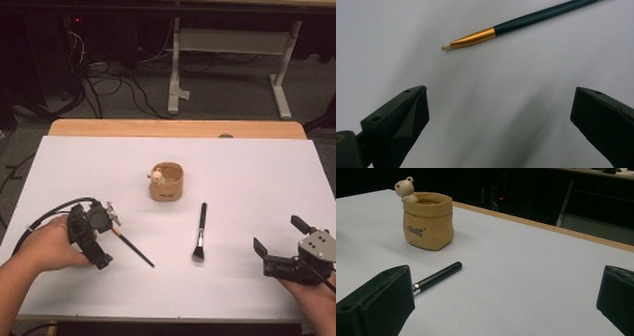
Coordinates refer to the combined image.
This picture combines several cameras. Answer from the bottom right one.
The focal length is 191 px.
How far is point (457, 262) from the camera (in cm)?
27.1
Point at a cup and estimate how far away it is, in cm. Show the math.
Position in the image: (427, 220)
Endpoints: (403, 221), (451, 221)
Size in the image = 451 - 403 = 48 px
Actual size ≈ 7.7 cm
Depth = focal length · actual size / size in the image = 191 · 7.7 / 48 = 30.6 cm
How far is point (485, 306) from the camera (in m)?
0.220
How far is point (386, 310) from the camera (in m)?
0.066
